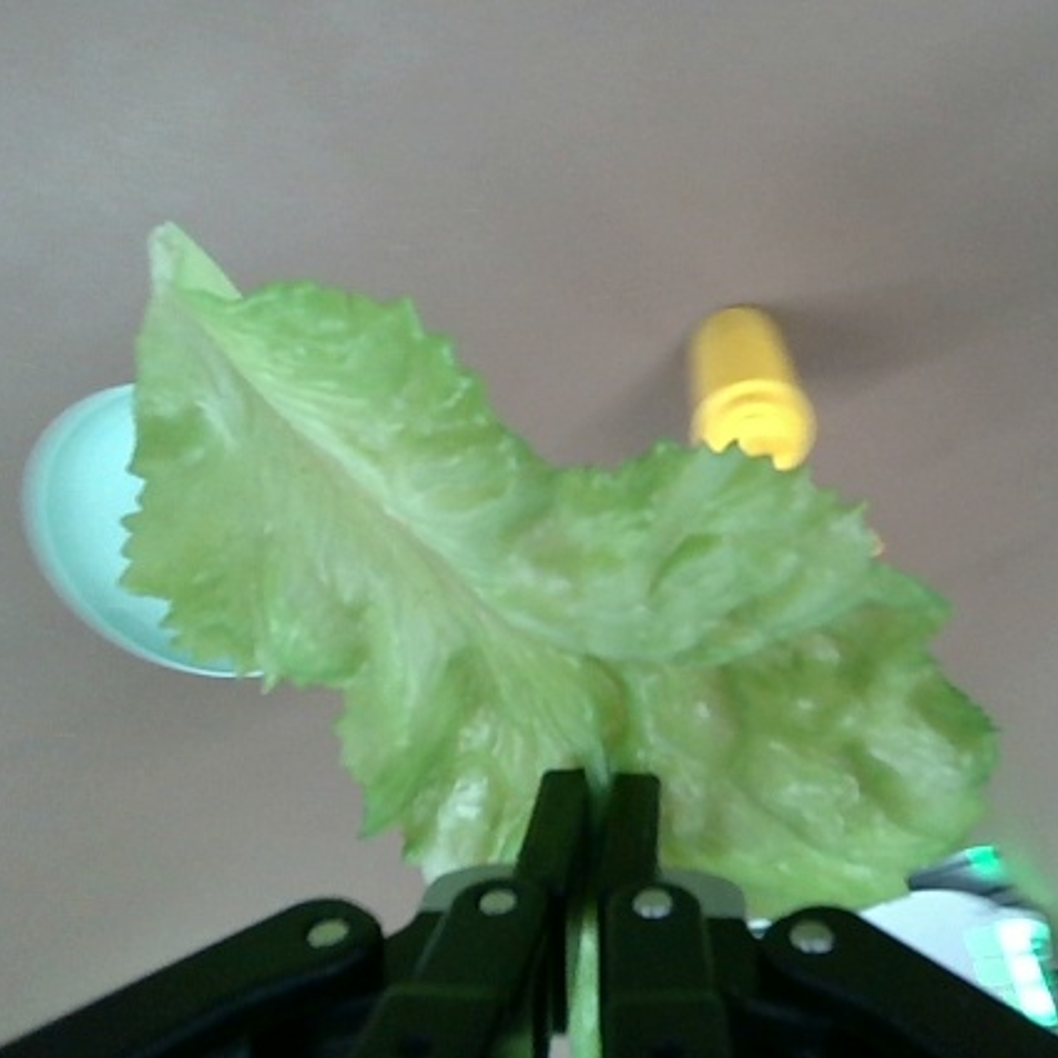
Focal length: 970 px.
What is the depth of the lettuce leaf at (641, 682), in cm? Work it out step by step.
Real size ≈ 14.4 cm
Edge pixels: (129, 463), (972, 823)
Size in pixels = sqrt((972 - 129)^2 + (823 - 463)^2) = 917 px
Depth = focal length * real size / size in pixels = 970 * 14.4 / 917 = 15.2 cm
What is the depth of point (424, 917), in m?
0.121
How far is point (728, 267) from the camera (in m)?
0.529
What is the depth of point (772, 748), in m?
0.153
